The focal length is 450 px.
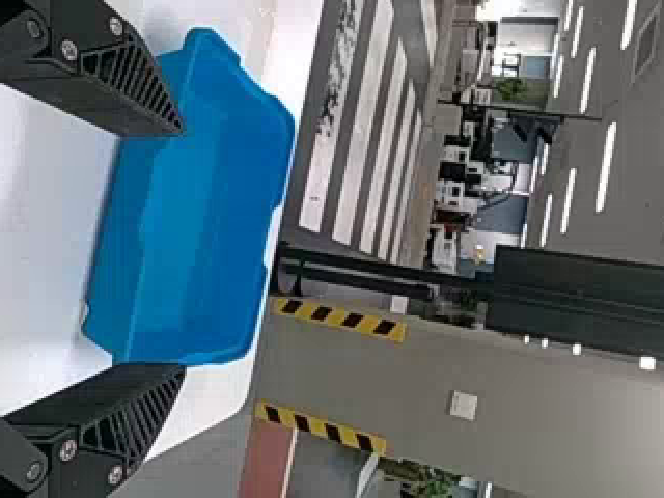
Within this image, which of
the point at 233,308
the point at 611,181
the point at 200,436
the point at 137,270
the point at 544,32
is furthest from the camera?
the point at 544,32

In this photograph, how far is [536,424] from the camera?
2251mm

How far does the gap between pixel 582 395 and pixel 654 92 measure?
450.8cm

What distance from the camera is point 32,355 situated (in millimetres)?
383

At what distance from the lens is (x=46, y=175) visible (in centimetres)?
36.8

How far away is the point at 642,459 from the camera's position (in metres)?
2.101

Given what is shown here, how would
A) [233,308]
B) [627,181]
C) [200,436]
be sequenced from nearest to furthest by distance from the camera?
[233,308] < [200,436] < [627,181]

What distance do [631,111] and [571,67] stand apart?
7.499 feet

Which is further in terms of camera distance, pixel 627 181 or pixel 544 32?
pixel 544 32

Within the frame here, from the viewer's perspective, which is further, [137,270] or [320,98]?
[320,98]

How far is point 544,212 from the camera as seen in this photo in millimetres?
8044

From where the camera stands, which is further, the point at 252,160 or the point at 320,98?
the point at 320,98

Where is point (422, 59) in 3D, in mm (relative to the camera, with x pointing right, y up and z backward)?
(1167, 2457, -5763)

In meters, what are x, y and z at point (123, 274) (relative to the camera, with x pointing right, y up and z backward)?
(-0.181, -0.022, -0.396)

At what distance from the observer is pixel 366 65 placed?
3608mm

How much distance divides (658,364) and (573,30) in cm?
630.9

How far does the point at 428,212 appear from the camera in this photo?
788.3cm

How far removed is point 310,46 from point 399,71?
14.042 ft

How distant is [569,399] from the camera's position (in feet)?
7.277

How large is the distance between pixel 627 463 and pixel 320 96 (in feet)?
8.522

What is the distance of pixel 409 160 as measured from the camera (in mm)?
6240

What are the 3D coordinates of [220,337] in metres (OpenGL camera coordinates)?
(-0.141, -0.112, -0.576)

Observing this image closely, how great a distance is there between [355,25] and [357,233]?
6.148ft
